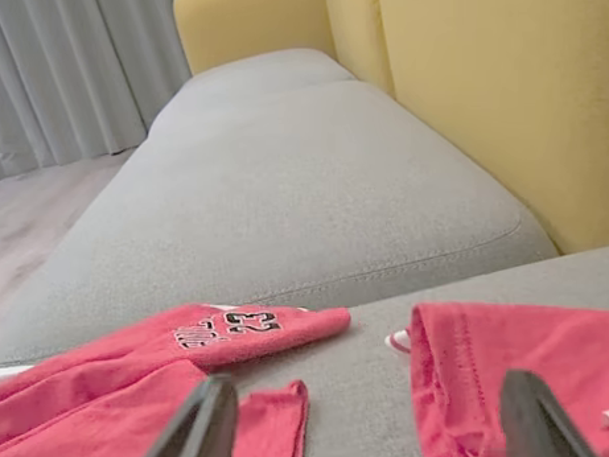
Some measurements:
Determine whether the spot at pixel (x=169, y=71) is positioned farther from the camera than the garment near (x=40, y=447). yes
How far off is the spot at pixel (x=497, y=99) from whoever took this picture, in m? Somewhere near 0.745 m.
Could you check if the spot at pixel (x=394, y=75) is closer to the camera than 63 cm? no
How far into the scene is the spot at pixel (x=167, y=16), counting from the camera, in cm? I'd estimate 350.8 cm.
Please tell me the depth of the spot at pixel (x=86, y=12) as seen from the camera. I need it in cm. Somewhere near 347.4 cm.
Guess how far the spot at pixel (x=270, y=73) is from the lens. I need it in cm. 195.6 cm from the camera.
